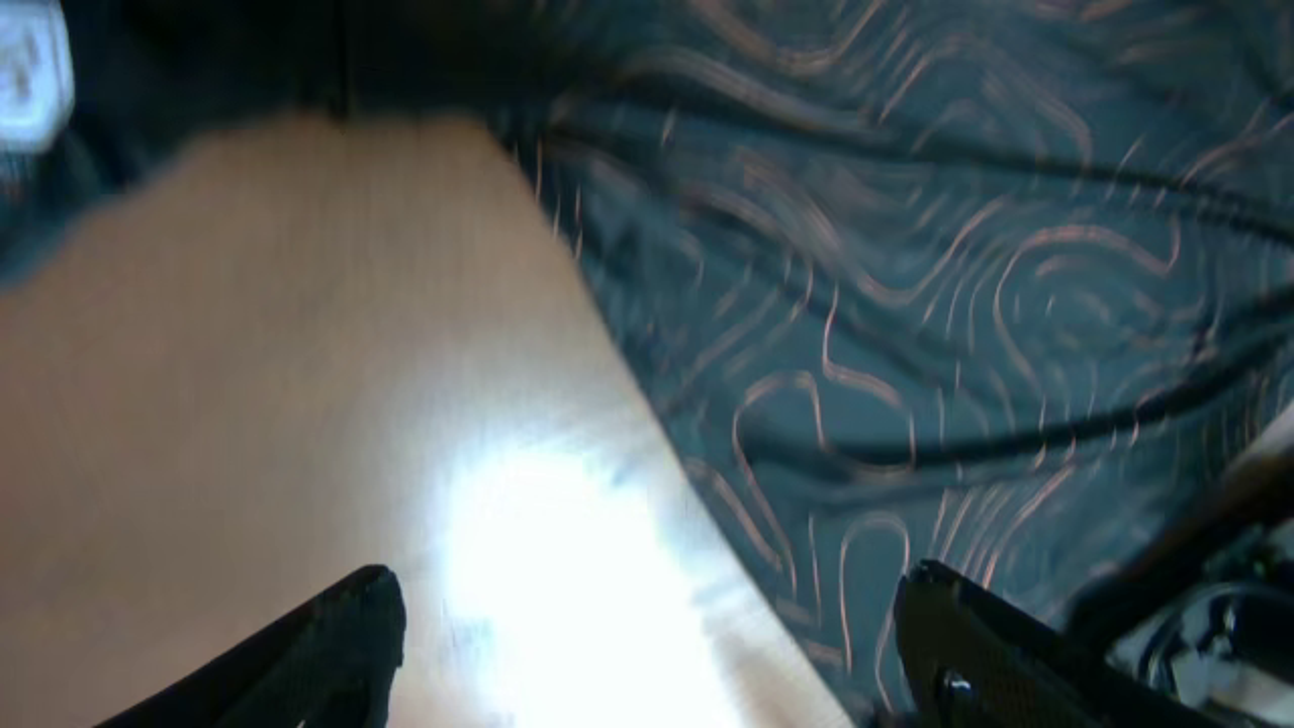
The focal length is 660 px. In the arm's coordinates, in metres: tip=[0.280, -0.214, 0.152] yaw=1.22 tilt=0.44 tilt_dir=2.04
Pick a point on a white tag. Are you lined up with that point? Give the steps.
White tag: pixel (37, 87)
Where the gripper would land: (518, 396)
Gap right in the picture ≈ -0.136 m
Gap up in the picture ≈ 0.098 m
Picture right, in the arm's axes = (cos(yaw), sin(yaw)) = (cos(1.22), sin(1.22)) = (0.344, 0.939)
Picture up, in the arm's axes = (-sin(yaw), cos(yaw)) = (-0.939, 0.344)
Move = gap right × picture right + gap up × picture up = -0.136 × (0.344, 0.939) + 0.098 × (-0.939, 0.344) = (-0.139, -0.094) m
New position = tip + move = (0.280, -0.214) + (-0.139, -0.094) = (0.141, -0.308) m
Distance to move = √((-0.139)² + (-0.094)²) = 0.168 m
Lined up (within 0.02 m)? 0.168 ≥ 0.02, so no
